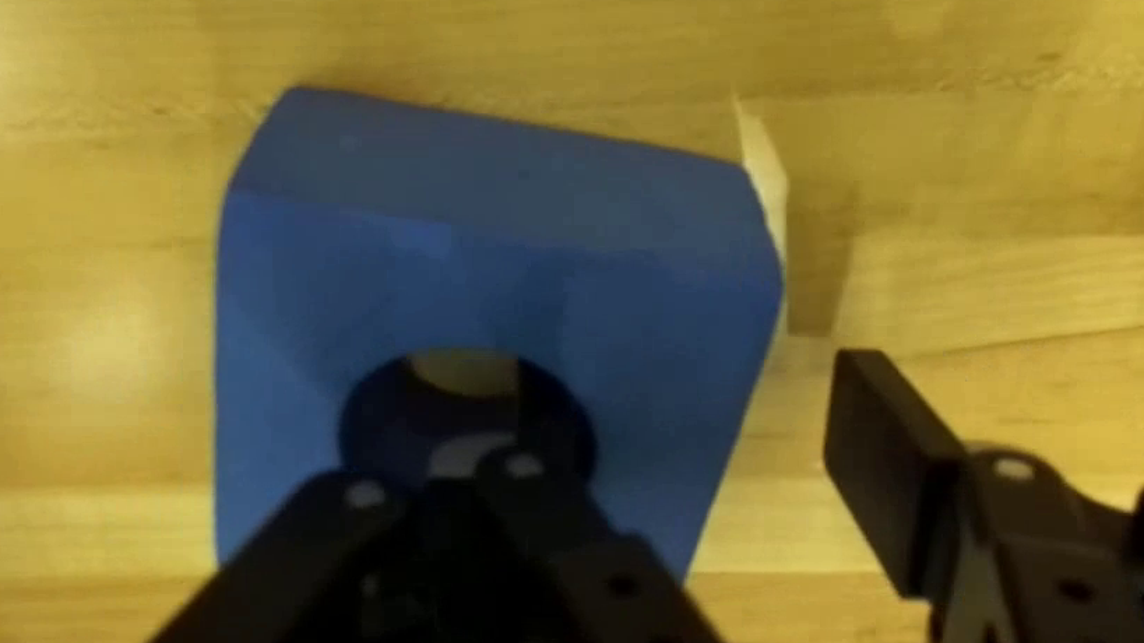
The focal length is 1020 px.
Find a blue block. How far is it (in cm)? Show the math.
Pixel: (497, 290)
Endpoints: (216, 325), (772, 337)
Apparent size = √((772 − 216)² + (337 − 325)²) = 556 px
Real size ≈ 7.5 cm
Depth = focal length × real size ÷ apparent size = 1020 × 7.5 ÷ 556 = 13.8 cm
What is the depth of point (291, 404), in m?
0.14
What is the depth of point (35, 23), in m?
0.16
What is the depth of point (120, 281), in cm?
18.2
